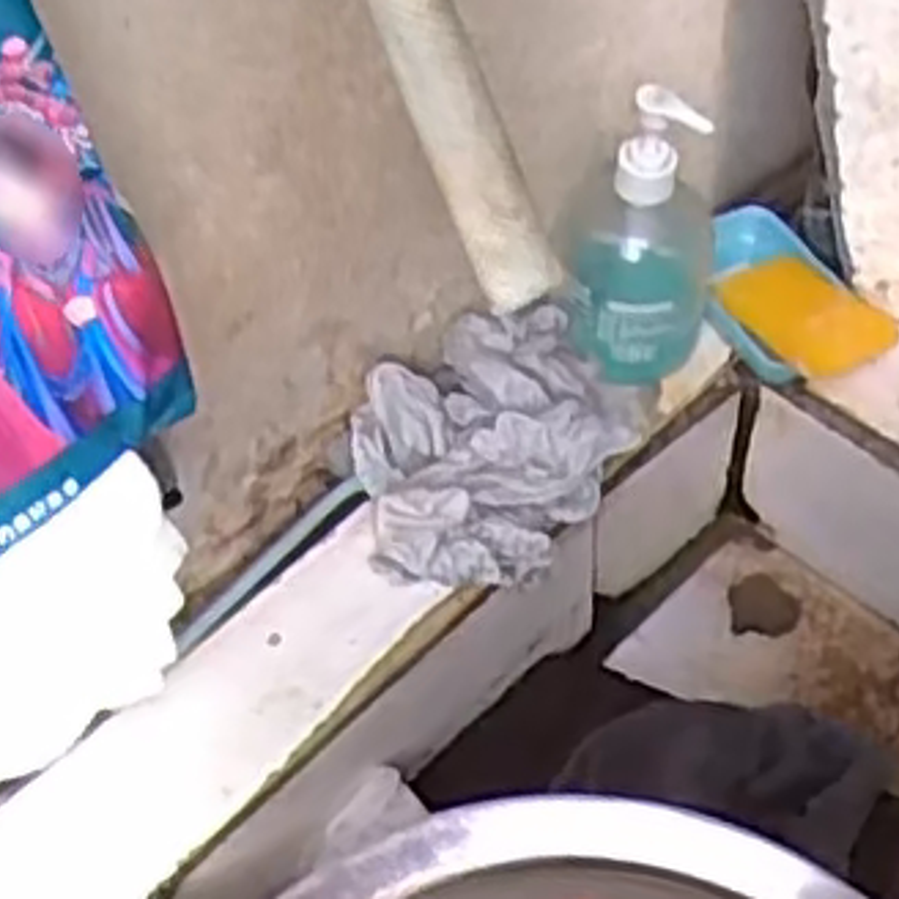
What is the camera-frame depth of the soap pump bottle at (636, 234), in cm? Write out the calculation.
Edges: (643, 83), (634, 386)
Physical size across the line of sight ≈ 15.6 cm
Size in the image = √((643 - 634)² + (386 - 83)²) = 303 px
Focal length ≈ 1550 px
Depth = focal length · physical size / size in the image = 1550 · 15.6 / 303 = 79.8 cm
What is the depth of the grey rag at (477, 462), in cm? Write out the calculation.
Edges: (348, 433), (640, 433)
Physical size across the line of sight ≈ 14.7 cm
Size in the image = 640 - 348 = 292 px
Depth = focal length · physical size / size in the image = 1550 · 14.7 / 292 = 78.0 cm
